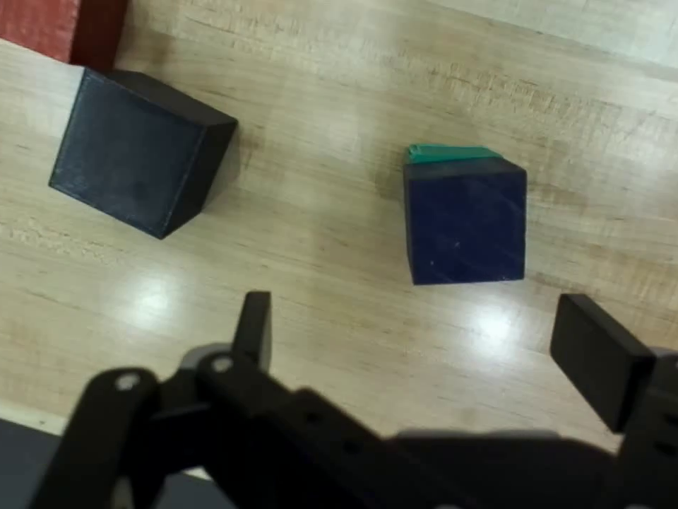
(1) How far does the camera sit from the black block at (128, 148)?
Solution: The black block at (128, 148) sits about 25.6 cm away.
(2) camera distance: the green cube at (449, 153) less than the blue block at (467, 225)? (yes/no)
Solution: no
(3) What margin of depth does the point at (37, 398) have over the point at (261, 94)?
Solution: 6.9 cm.
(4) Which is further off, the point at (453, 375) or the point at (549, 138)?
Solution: the point at (453, 375)
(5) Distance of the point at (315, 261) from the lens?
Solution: 33.8 cm from the camera.
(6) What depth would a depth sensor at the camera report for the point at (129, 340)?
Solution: The depth is 36.1 cm.
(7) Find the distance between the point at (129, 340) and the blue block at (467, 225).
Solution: It comes to 25.0 cm.
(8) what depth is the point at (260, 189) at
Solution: 32.6 cm, roughly.
